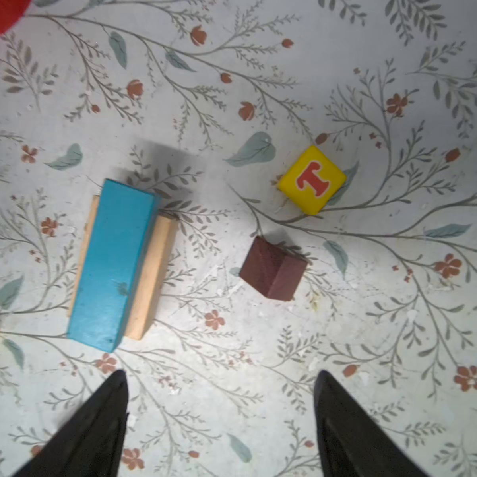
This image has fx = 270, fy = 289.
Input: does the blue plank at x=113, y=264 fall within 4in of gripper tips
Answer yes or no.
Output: Yes
